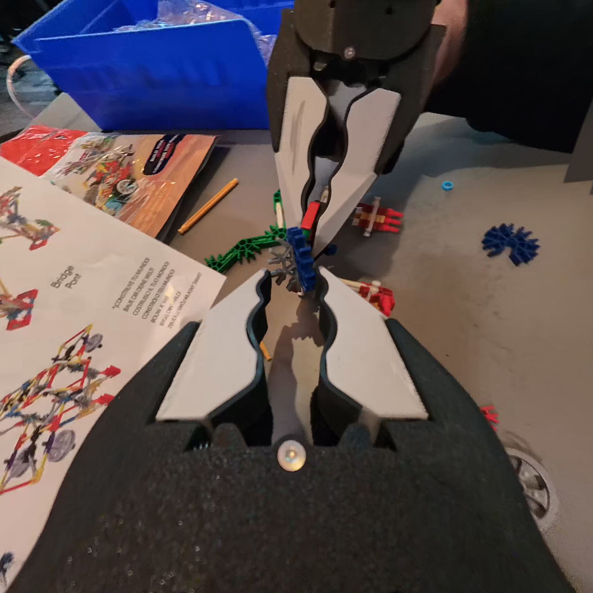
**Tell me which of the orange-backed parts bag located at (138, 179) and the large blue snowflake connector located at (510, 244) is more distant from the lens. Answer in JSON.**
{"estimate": "orange-backed parts bag"}

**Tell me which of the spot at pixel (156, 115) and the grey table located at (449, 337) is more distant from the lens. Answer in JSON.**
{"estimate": "spot at pixel (156, 115)"}

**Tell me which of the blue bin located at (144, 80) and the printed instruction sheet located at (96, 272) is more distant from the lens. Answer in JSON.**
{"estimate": "blue bin"}

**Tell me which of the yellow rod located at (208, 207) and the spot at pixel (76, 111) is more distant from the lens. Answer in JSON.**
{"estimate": "spot at pixel (76, 111)"}

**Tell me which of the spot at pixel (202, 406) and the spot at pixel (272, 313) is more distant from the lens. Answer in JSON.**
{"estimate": "spot at pixel (272, 313)"}

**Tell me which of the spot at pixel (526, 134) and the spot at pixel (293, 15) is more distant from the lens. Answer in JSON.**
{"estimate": "spot at pixel (526, 134)"}

